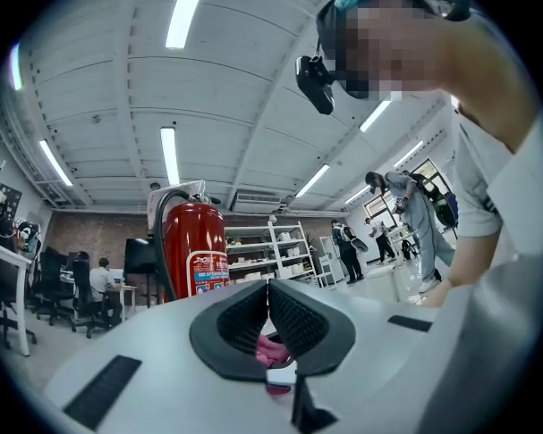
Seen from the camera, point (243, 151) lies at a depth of 259.1 cm.
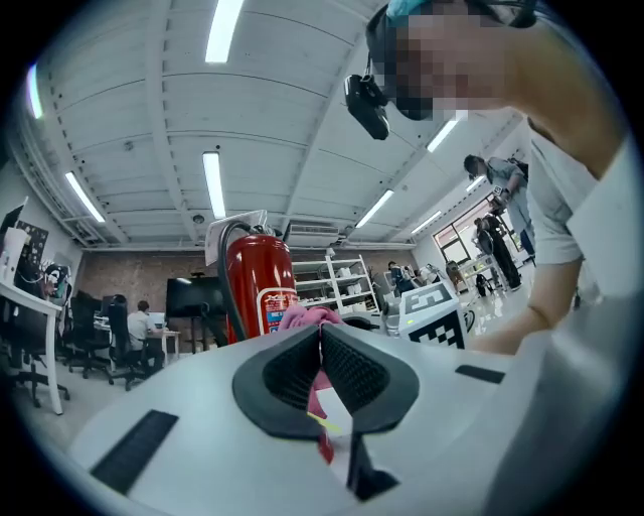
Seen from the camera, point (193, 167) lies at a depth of 178.6 cm.
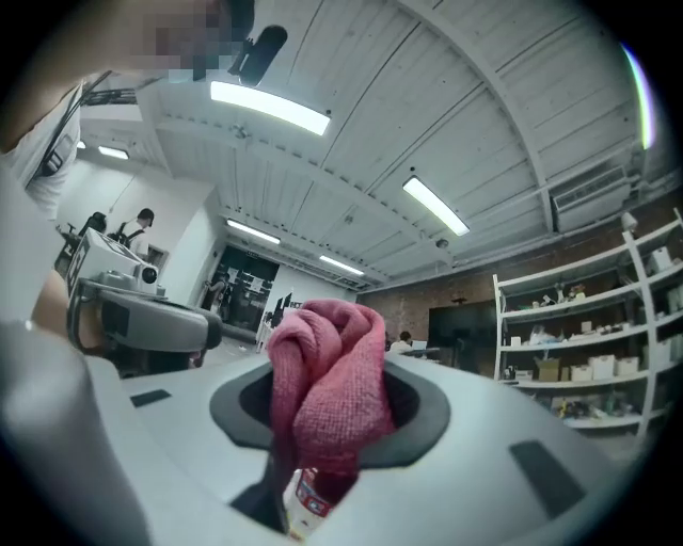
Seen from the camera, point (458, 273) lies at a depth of 315.2 cm.
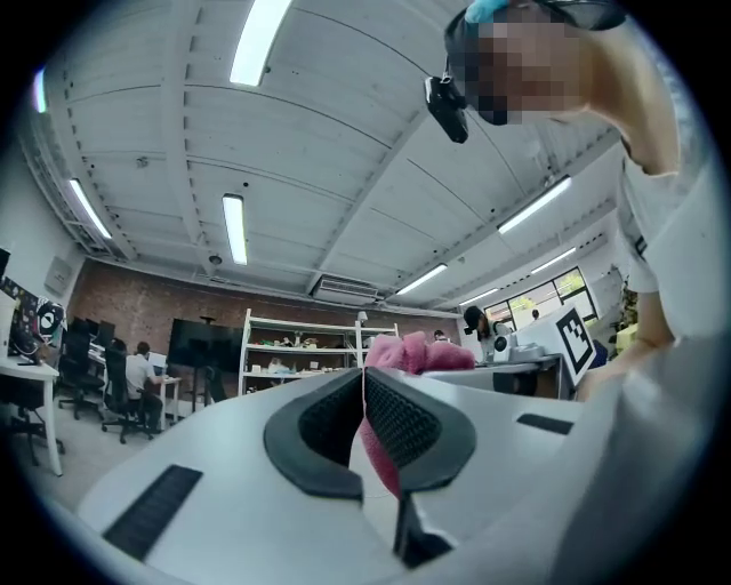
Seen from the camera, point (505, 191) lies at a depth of 183.0 cm.
